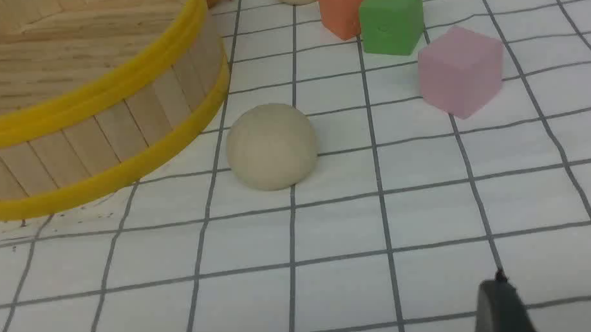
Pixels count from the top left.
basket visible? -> Yes.
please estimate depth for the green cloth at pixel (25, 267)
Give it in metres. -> This image doesn't seem to have a green cloth in it.
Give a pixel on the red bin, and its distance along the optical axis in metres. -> I can't answer that: there isn't a red bin in the photo.
